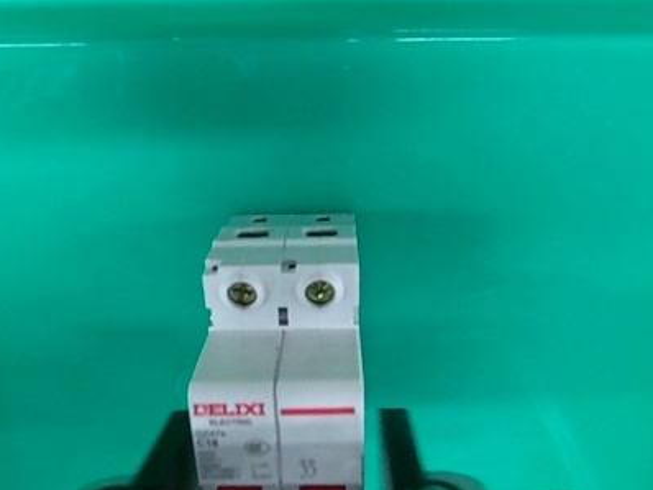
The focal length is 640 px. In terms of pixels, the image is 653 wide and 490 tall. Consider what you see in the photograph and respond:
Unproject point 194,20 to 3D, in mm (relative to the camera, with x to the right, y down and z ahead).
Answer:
(-33, -56, 155)

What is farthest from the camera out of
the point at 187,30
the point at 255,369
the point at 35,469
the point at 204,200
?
the point at 35,469

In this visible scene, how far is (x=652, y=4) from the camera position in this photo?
0.467 ft

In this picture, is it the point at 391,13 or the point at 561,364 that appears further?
the point at 561,364

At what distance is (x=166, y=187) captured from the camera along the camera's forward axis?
0.599 feet

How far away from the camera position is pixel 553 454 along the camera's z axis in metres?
0.21

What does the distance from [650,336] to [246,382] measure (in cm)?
13.4

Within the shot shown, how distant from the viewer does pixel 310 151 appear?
0.584 feet

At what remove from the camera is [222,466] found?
0.449 feet

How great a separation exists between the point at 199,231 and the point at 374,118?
2.41 inches

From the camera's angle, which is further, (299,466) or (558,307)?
(558,307)

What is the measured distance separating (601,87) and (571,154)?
2.0 centimetres

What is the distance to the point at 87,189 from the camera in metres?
0.18

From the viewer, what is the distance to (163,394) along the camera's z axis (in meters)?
0.21

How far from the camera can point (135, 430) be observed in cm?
21.5

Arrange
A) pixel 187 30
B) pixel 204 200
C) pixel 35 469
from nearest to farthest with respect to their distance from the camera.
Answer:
pixel 187 30 < pixel 204 200 < pixel 35 469

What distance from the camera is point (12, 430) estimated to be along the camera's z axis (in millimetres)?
216

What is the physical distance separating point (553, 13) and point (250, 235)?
0.10m

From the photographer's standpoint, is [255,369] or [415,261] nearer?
[255,369]

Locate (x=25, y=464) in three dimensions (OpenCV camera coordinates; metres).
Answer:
(-0.103, 0.075, 0.221)

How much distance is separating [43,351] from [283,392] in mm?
109

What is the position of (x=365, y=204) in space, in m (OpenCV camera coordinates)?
(0.011, -0.012, 0.184)

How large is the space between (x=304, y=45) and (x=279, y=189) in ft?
0.14
